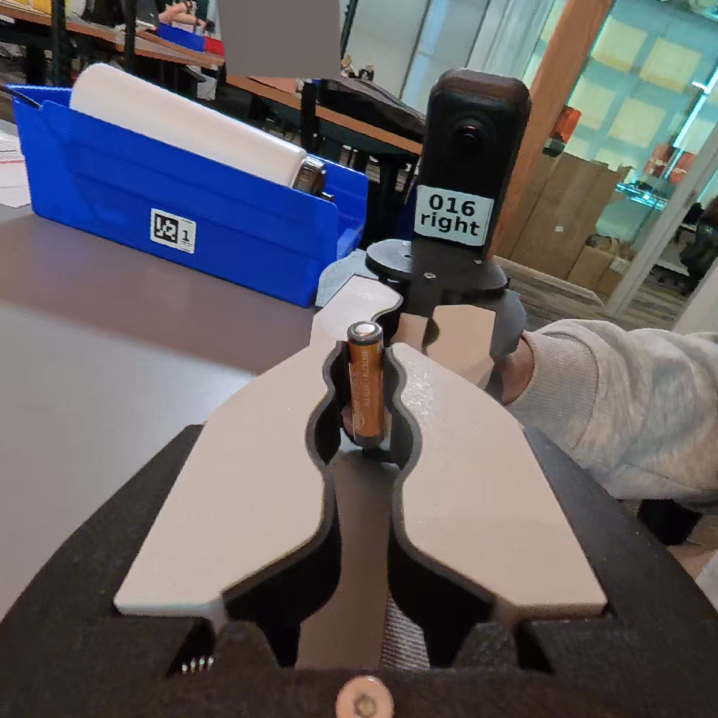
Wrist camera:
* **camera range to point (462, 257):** 260 millimeters
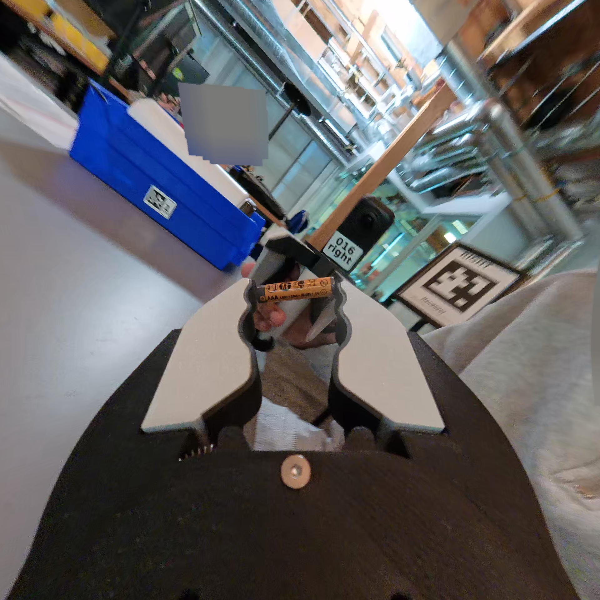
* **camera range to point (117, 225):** 307 millimeters
